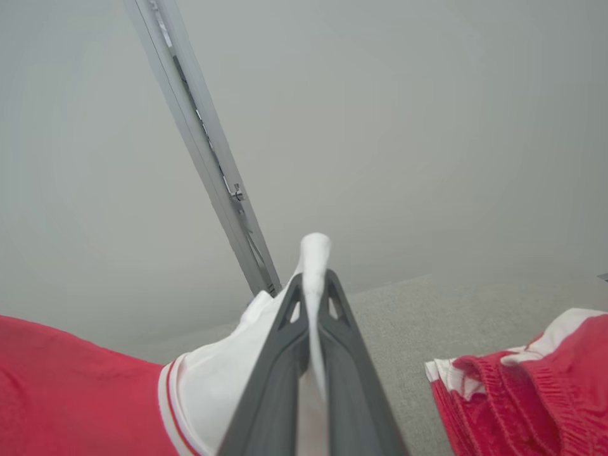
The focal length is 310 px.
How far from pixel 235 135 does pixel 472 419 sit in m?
0.548

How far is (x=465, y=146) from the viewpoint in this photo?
56.5 cm

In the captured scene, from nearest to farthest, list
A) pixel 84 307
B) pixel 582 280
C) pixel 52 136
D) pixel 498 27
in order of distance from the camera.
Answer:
pixel 582 280 → pixel 498 27 → pixel 52 136 → pixel 84 307

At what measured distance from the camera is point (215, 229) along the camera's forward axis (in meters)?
0.638

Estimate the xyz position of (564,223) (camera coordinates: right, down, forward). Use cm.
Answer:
(51.0, -0.9, 59.7)

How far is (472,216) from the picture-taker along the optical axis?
60.5cm

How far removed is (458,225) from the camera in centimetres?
61.3

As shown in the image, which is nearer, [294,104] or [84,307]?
[294,104]

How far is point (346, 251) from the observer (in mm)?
647

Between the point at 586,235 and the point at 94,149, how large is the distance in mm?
968

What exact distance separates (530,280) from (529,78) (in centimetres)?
38.7

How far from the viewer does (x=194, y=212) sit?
0.628 meters

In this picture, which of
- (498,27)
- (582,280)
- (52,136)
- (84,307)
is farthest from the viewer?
(84,307)

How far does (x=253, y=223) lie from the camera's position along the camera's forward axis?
2.099 ft

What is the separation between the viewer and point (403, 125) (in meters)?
0.562

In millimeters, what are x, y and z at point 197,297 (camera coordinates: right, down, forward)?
(-237, 155, 690)

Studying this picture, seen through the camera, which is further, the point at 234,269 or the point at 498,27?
the point at 234,269

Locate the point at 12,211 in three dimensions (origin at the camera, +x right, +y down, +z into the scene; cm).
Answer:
(-59.6, -3.5, 63.7)

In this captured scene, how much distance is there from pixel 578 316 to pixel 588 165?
52.4cm

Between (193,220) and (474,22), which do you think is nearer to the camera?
(474,22)

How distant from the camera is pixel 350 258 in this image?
2.138 feet

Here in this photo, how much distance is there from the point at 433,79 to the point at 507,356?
19.15 inches

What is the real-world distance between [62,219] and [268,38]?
0.533 m
